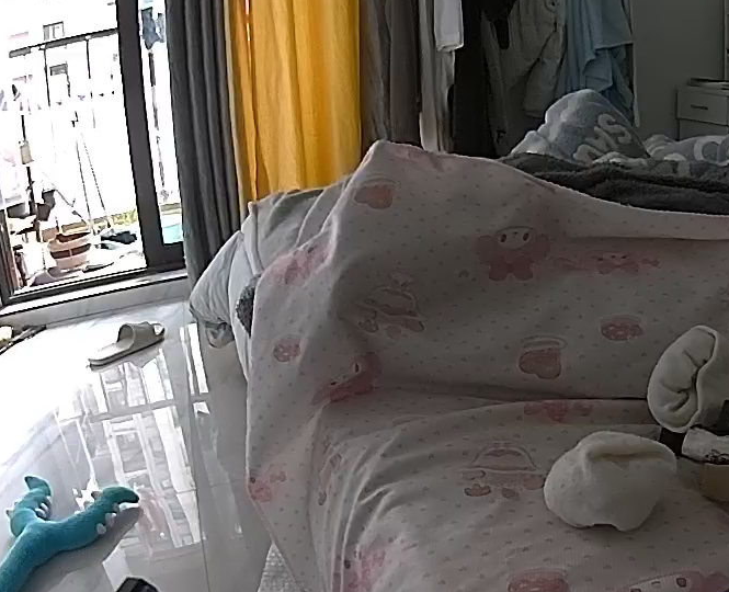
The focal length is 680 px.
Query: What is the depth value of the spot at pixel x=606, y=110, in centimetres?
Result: 87.9
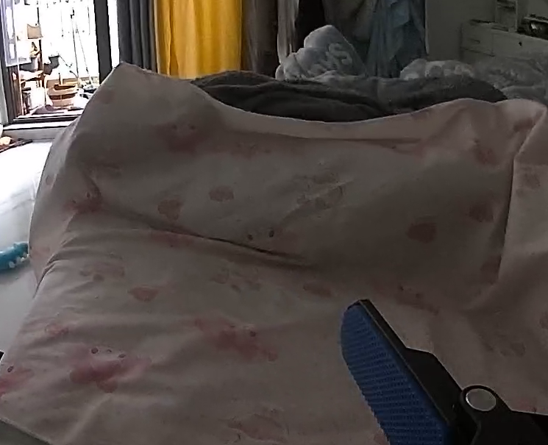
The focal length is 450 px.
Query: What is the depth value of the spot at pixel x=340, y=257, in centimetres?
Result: 46.0
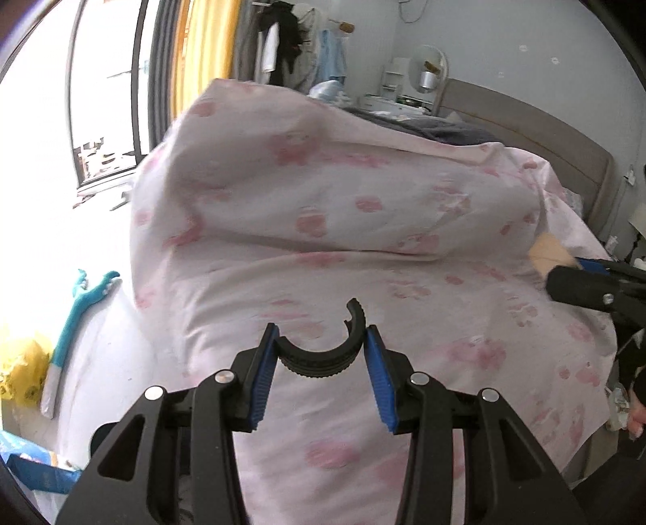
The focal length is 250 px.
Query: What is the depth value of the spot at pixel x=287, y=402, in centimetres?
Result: 14.1
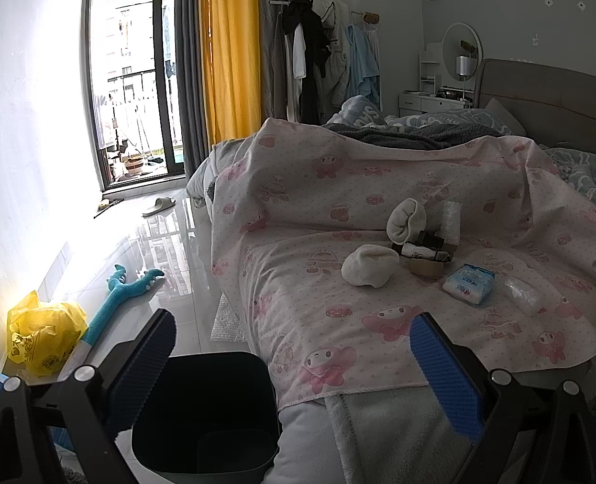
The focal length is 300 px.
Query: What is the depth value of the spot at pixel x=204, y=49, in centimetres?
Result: 158.3
